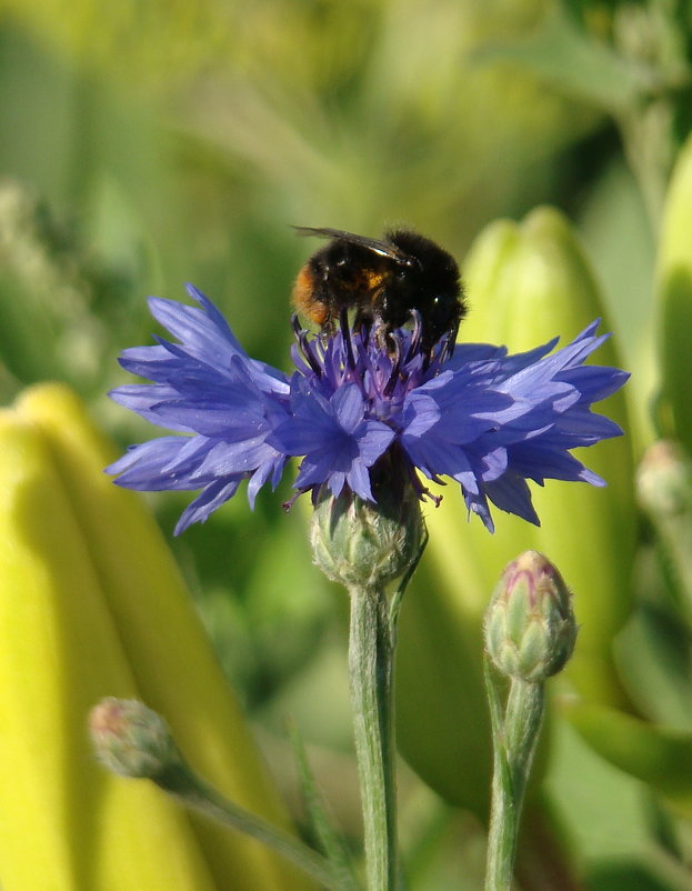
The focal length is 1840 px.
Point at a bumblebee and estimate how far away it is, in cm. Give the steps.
Position in the image: (382, 282)
Endpoints: (300, 271), (462, 296)
Size in the image = sqrt((462 - 300)^2 + (296 - 271)^2) = 164 px
Real size ≈ 1.4 cm
Distance from the camera = focal length * real size / size in the image = 1840 * 1.4 / 164 = 15.7 cm
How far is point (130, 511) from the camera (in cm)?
16.7
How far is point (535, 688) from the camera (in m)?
0.144
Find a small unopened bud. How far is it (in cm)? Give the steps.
Position in the image: (530, 620)
Endpoints: (529, 680), (532, 551)
Size in the image = sqrt((532 - 529)^2 + (680 - 551)^2) = 129 px
Real size ≈ 1.0 cm
Distance from the camera = focal length * real size / size in the image = 1840 * 1.0 / 129 = 14.3 cm
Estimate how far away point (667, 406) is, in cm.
19.3
